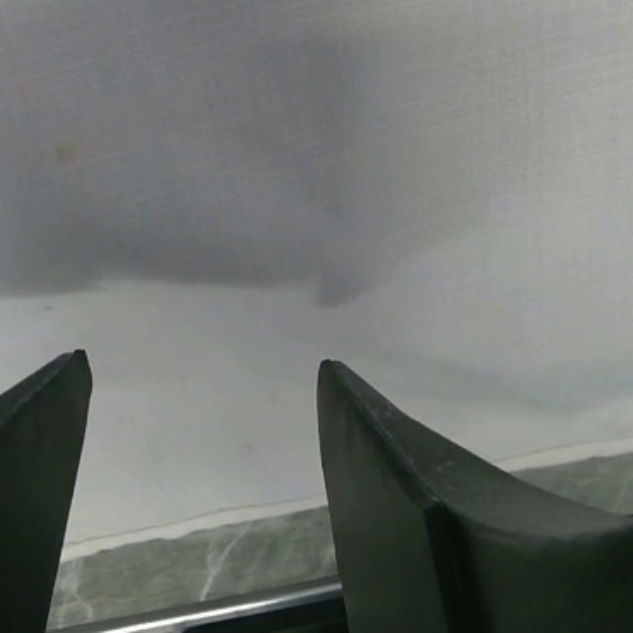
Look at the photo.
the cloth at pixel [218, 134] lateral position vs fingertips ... Right: 0.3 cm
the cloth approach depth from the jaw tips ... 4.8 cm
